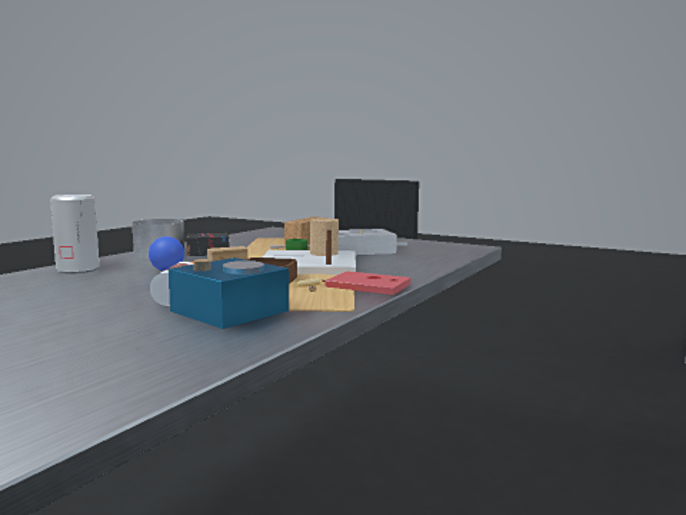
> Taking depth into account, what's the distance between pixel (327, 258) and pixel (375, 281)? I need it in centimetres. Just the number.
13
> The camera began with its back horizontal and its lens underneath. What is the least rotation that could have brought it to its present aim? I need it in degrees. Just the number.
80
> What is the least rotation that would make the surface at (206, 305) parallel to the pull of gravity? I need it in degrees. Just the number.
0
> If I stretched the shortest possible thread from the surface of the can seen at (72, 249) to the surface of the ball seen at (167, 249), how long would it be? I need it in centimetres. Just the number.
9
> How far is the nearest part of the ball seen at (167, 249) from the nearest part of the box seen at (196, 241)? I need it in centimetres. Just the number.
11
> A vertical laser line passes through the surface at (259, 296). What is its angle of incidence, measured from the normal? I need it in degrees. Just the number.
90
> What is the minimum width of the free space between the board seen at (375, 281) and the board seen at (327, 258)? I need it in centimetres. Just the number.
2
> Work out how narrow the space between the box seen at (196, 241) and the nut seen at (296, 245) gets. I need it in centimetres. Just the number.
11
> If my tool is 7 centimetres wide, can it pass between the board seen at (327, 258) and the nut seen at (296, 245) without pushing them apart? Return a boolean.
False
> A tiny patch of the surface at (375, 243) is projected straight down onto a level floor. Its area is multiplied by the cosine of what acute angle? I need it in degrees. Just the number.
90
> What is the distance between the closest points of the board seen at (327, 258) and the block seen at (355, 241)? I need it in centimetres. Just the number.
1
